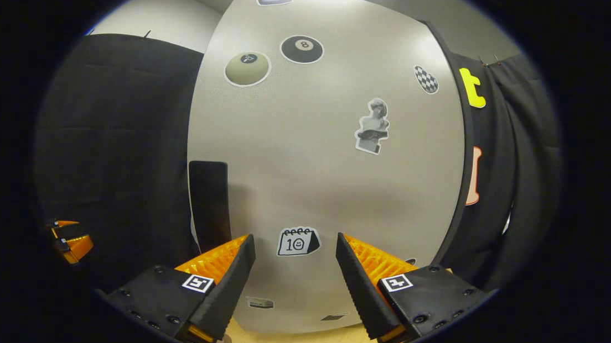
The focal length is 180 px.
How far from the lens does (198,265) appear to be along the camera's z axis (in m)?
0.077

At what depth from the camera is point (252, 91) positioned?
21.9 cm

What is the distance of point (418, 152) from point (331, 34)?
10.23 inches

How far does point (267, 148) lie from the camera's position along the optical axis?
0.228 meters

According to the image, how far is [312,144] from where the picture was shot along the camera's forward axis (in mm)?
238

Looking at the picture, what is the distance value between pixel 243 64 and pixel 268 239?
307mm

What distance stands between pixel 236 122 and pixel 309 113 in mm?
103

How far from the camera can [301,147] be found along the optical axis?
9.29 inches

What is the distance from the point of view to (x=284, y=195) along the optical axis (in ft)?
0.774

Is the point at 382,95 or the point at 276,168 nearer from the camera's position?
the point at 382,95

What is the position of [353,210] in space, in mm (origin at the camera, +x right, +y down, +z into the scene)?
(74, 68, 255)

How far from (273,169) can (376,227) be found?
15.4 cm

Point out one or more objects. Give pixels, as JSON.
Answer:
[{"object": "handle", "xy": [209, 205]}]

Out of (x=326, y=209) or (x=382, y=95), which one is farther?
(x=326, y=209)

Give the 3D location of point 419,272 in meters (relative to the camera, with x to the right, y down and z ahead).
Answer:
(0.063, 0.063, 0.064)

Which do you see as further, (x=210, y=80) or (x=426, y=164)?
(x=426, y=164)

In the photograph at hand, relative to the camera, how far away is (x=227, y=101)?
0.213 metres

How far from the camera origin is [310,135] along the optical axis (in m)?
0.237
